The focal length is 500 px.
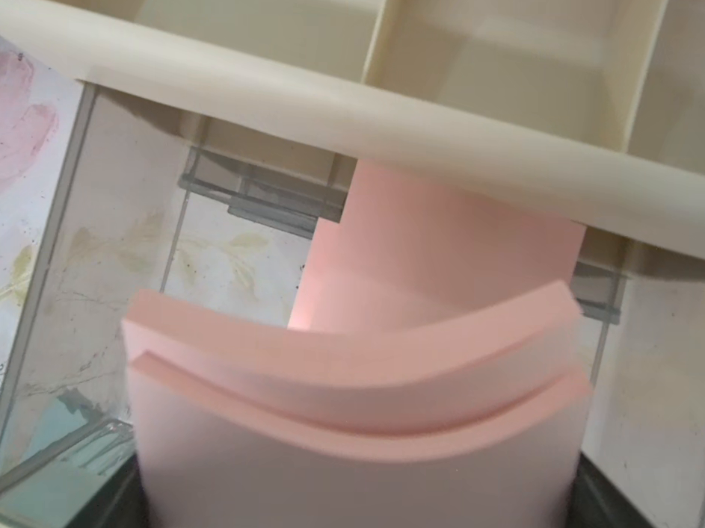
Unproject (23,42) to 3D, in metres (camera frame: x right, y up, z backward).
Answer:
(-0.077, 0.048, -0.110)

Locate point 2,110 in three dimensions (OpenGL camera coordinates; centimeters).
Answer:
(-27.2, 11.2, -37.5)

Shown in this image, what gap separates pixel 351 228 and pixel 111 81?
0.081 meters

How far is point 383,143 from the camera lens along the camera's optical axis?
0.347 feet

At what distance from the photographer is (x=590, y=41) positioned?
0.374 ft

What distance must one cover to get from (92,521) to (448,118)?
8.6 centimetres

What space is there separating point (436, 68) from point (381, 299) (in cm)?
7.3

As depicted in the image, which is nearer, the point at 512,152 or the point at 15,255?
the point at 512,152

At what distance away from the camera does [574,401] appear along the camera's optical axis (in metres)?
0.081

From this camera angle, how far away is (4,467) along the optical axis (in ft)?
0.473

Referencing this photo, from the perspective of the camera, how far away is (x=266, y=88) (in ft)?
0.328

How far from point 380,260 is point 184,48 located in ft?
0.290

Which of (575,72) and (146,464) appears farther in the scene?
(575,72)

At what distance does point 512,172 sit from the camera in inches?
3.92

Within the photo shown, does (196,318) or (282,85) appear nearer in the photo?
(196,318)

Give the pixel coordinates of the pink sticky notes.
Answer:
[356,373]

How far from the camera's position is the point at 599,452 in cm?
17.9

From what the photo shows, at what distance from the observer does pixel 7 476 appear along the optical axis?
0.479 ft
